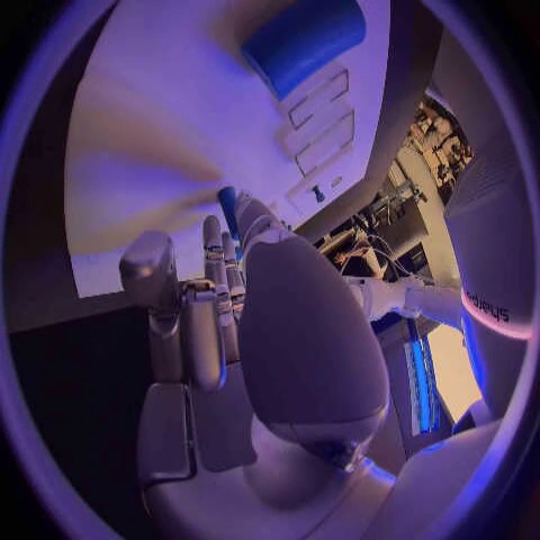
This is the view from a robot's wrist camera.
pixel (255, 113) distance to camera - 8.7 centimeters
camera-nearest of pixel (368, 190) and pixel (312, 127) - pixel (312, 127)
camera range gap pixel (296, 185) over pixel (152, 174) - 11.4 centimeters
closer: pixel (154, 152) or pixel (288, 137) - pixel (154, 152)
pixel (255, 113) / pixel (296, 185) distance - 11.8 centimeters
pixel (288, 137) distance from pixel (368, 190) - 44.7 centimeters
